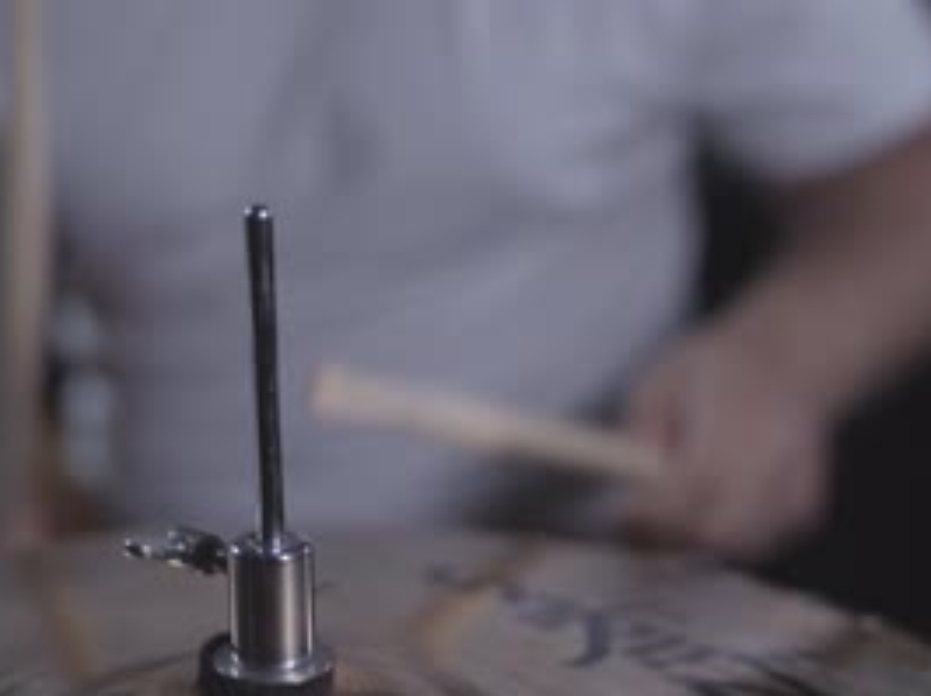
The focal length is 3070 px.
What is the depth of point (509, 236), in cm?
145.9
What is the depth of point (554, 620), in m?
1.054
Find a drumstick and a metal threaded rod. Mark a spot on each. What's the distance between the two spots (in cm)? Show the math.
Drumstick: pixel (477, 424), depth ≈ 120.6 cm
Metal threaded rod: pixel (267, 375), depth ≈ 92.4 cm
Gap across the image ≈ 7.3 cm
Depth gap = 120.6 − 92.4 = 28.2 cm
Distance = √(gap across the image² + depth gap²) = √(7.3² + 28.2²) = 29.1 cm
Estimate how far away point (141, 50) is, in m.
1.424
